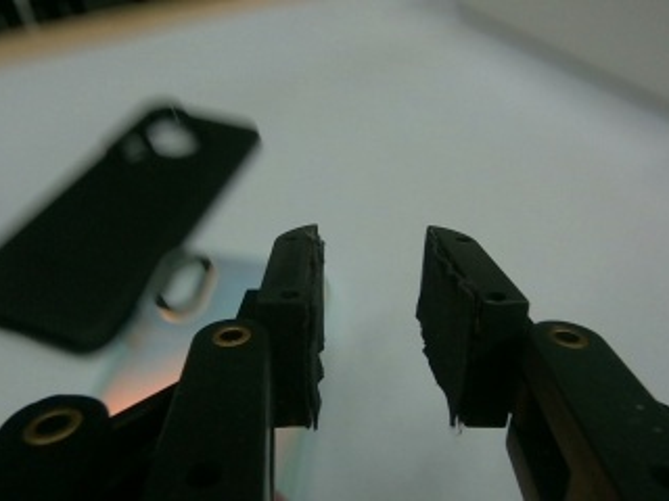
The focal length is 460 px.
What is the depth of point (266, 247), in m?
0.208
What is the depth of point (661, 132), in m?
0.288
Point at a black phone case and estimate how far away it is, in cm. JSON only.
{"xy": [97, 251], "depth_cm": 19.0}
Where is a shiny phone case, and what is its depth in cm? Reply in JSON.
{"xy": [147, 353], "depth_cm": 17.1}
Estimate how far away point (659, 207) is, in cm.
24.1
